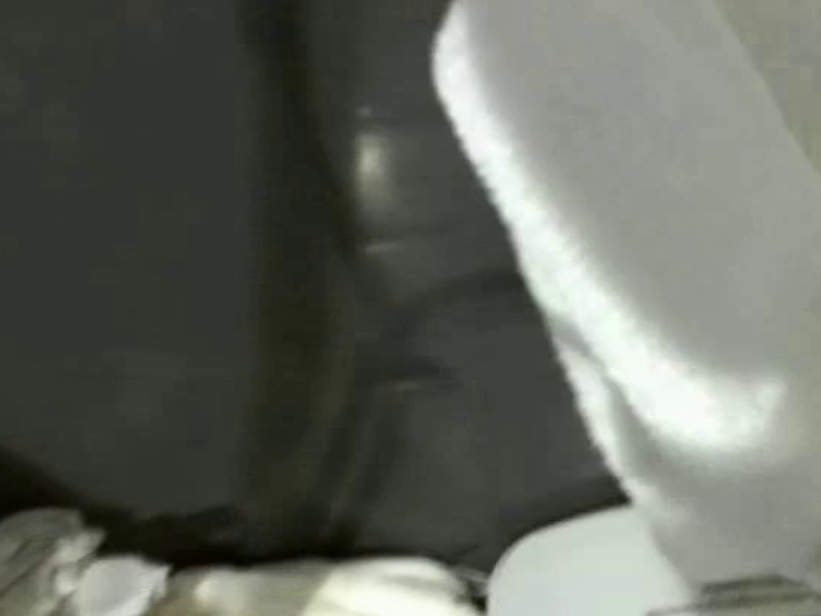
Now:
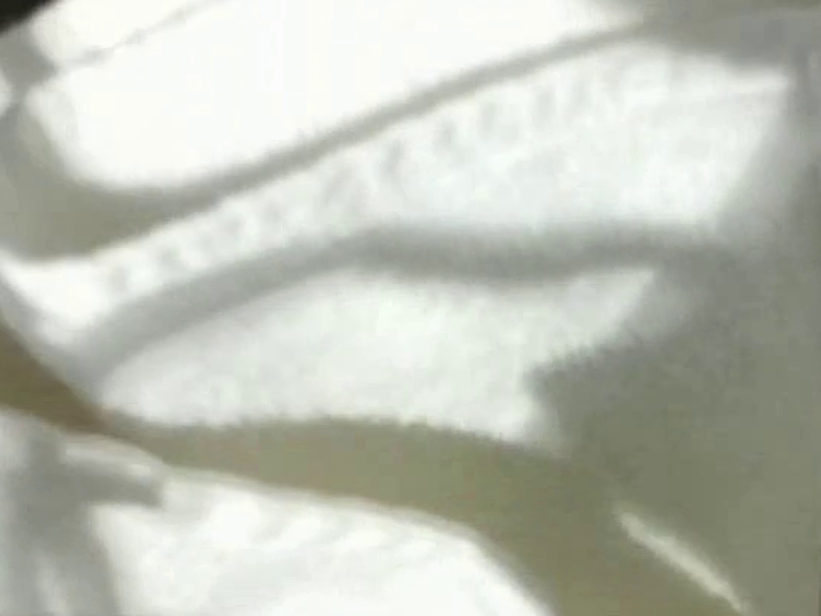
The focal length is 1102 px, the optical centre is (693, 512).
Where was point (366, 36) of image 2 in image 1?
out of view
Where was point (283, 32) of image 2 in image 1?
out of view
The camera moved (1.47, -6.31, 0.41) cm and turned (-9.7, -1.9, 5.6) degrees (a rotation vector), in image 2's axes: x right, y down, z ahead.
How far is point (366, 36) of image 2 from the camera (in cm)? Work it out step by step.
Same point in image 1: out of view, so can't triangulate
Estimated depth ≈ 15.2 cm
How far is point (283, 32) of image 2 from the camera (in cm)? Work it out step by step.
Same point in image 1: out of view, so can't triangulate
Estimated depth ≈ 15.0 cm
